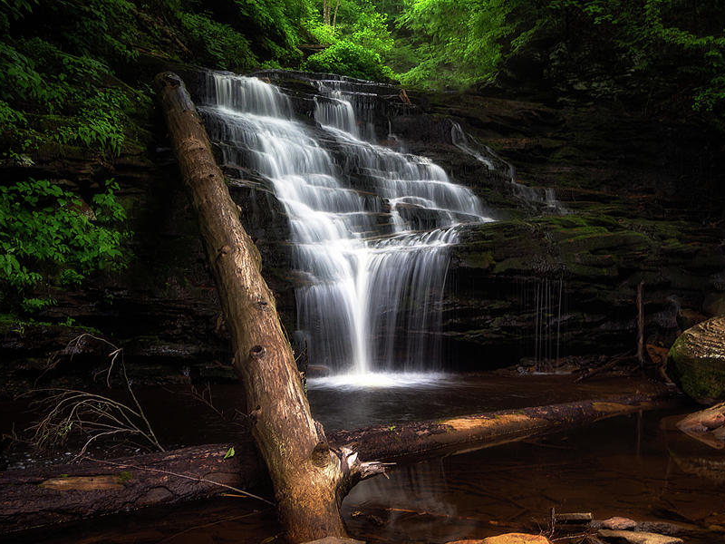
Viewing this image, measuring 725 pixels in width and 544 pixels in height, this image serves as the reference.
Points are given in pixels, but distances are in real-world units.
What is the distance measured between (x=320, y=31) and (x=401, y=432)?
76.2 ft

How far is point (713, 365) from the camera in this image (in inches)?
199

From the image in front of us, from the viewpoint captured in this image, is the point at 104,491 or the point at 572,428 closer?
the point at 104,491

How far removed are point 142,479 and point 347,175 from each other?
29.8 ft

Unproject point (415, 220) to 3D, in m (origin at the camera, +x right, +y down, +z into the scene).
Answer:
(1.20, -1.16, 10.07)

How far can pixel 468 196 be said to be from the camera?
38.3ft

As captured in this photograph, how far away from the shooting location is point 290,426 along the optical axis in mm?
2544

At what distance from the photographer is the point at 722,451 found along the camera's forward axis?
363 centimetres

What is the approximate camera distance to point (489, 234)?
7.88 m

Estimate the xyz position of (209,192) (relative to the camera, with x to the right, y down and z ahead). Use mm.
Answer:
(-1791, -930, 5204)

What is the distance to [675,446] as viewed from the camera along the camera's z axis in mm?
3797

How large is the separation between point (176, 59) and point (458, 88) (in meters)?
11.5

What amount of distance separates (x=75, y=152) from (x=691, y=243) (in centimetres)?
1076

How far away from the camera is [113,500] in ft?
8.05

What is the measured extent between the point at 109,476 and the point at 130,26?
11433 millimetres

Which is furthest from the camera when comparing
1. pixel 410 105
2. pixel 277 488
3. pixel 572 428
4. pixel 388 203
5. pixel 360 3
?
pixel 360 3

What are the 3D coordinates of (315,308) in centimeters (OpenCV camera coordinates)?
(-77, 61, 732)

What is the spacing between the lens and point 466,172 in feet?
40.5

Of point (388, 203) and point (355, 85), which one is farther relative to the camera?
point (355, 85)

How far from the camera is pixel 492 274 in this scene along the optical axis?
7533 millimetres

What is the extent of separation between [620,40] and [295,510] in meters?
17.5

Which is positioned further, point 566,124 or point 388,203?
point 566,124

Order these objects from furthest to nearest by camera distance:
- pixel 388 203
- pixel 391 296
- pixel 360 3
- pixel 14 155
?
pixel 360 3 > pixel 388 203 > pixel 391 296 > pixel 14 155
